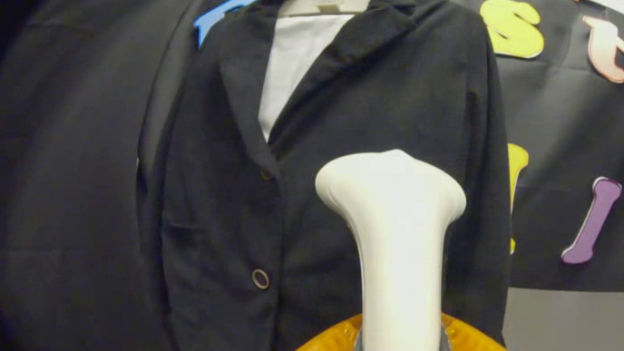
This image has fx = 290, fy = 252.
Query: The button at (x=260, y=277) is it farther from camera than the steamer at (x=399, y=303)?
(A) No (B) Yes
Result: (B)
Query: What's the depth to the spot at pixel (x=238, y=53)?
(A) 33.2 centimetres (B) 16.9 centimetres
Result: (A)
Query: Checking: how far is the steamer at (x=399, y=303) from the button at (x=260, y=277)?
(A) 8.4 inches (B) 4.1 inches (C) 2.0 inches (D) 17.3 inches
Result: (A)
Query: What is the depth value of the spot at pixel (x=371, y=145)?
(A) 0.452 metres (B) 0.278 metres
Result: (B)
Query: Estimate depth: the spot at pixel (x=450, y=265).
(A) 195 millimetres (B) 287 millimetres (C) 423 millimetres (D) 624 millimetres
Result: (B)
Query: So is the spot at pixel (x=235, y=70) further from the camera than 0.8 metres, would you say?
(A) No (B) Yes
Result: (A)
